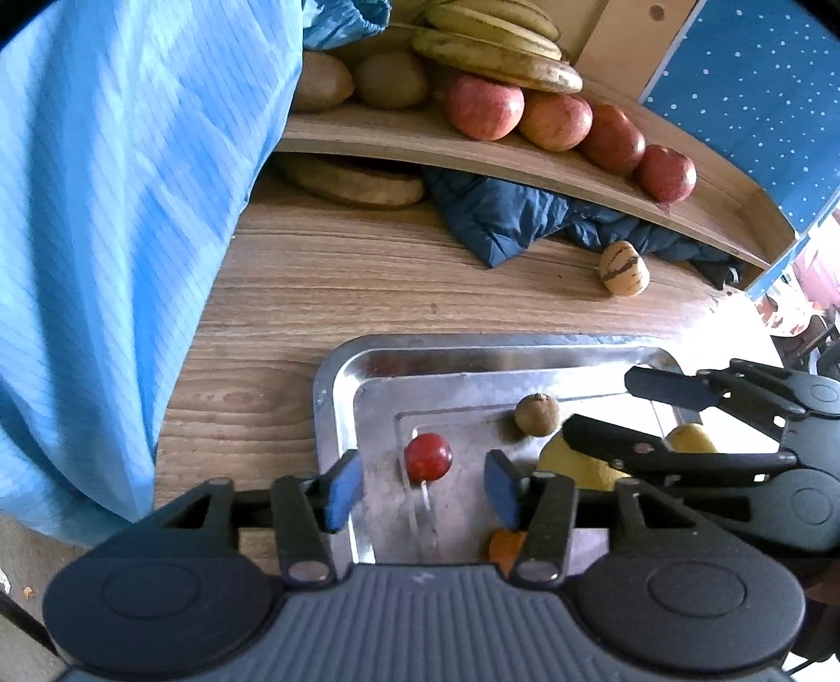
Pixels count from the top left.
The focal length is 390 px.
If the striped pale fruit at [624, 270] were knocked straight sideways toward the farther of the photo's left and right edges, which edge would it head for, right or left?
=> left
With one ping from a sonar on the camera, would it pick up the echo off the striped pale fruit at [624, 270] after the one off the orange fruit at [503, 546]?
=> yes
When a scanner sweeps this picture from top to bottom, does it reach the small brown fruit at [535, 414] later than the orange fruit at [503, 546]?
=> no
